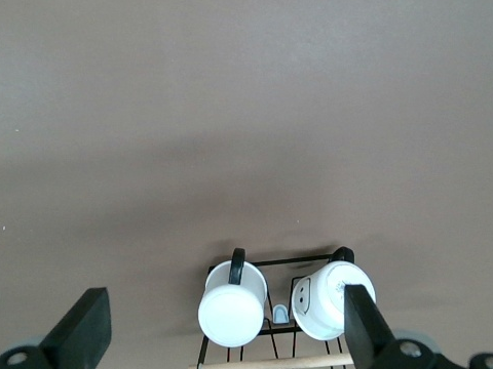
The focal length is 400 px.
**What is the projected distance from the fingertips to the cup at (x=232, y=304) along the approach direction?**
35.0 cm

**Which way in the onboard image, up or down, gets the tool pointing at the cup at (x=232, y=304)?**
down

